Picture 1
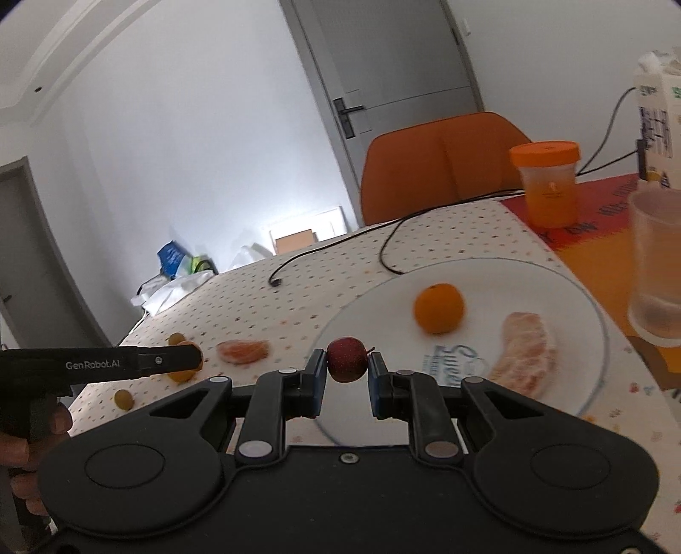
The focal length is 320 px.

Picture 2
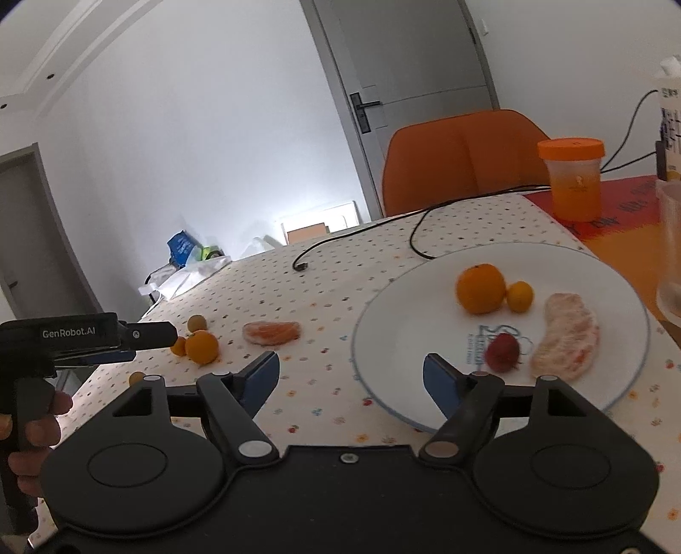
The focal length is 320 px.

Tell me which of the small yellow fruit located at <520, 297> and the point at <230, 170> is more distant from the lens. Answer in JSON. {"result": "point at <230, 170>"}
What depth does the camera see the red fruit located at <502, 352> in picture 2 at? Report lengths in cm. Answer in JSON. {"result_cm": 18.1}
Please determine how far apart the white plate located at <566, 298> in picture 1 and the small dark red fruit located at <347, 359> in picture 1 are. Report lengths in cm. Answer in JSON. {"result_cm": 17.5}
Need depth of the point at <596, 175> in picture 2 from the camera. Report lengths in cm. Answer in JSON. {"result_cm": 31.4}
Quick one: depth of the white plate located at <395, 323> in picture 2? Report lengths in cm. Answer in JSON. {"result_cm": 24.7}
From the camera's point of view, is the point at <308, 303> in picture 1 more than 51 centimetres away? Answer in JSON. {"result": false}
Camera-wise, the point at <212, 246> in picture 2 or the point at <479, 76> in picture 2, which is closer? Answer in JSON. {"result": "point at <479, 76> in picture 2"}
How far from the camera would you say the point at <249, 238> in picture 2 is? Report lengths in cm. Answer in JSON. {"result_cm": 196.7}
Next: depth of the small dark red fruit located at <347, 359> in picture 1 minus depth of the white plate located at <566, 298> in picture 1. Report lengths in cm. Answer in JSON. {"result_cm": -7.0}
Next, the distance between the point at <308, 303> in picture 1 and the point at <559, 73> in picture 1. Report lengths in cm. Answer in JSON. {"result_cm": 107.2}
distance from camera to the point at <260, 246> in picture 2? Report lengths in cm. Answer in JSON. {"result_cm": 178.5}
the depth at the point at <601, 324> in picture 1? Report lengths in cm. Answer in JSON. {"result_cm": 15.2}
